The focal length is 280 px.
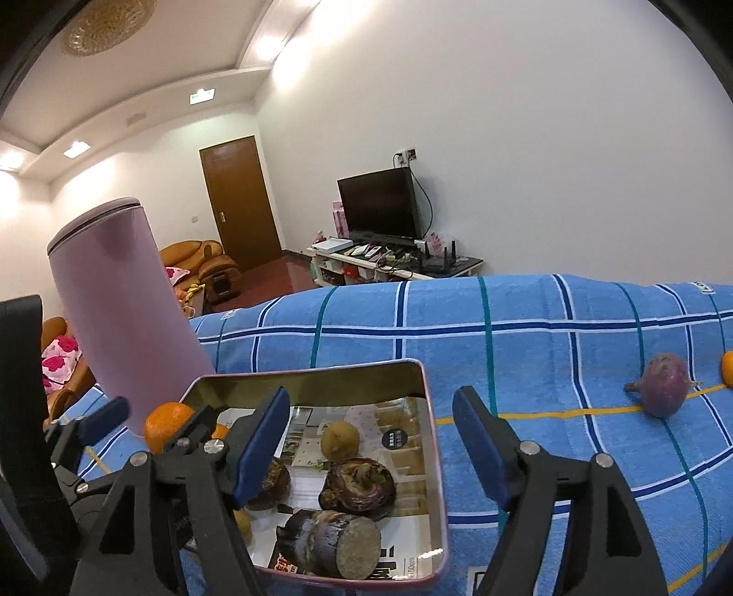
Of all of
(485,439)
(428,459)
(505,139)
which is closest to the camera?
(485,439)

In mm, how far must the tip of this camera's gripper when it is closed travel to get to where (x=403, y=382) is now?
86

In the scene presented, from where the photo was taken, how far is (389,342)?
248 millimetres

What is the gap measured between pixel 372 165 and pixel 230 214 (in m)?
2.785

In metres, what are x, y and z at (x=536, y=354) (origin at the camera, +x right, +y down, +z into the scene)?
(0.139, 0.032, 0.204)

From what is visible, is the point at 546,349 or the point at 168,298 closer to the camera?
the point at 546,349

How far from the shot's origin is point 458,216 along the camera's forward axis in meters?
1.460

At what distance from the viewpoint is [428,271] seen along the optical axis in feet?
4.482

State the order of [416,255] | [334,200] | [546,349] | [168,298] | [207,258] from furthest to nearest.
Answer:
[207,258] → [334,200] → [416,255] → [168,298] → [546,349]

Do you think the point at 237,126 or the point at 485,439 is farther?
the point at 237,126

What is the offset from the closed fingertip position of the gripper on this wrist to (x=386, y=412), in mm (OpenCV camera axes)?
(12, 40, 84)

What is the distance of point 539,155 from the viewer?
0.913 metres

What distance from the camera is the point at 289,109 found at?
244.2cm

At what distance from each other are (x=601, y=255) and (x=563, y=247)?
19.1cm

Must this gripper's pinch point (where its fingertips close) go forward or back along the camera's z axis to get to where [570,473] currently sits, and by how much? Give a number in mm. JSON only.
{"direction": "back", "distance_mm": 71}

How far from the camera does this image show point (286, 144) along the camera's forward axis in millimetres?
2853

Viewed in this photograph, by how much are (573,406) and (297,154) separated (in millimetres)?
3319

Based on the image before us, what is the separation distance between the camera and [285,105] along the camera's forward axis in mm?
2494

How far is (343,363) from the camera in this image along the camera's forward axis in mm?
250

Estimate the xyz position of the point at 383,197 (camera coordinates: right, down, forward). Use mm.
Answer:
(85, -763, 1702)

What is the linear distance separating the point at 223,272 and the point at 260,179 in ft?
5.955

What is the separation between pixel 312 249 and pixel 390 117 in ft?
4.155

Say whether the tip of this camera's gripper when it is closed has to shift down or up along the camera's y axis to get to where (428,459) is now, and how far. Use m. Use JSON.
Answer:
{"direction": "down", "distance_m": 0.059}

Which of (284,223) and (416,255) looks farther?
(284,223)

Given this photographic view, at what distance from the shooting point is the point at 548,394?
187mm

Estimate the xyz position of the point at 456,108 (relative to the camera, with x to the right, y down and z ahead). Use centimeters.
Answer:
(44.6, -107.4, 111.7)

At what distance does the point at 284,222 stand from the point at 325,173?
5.452 feet
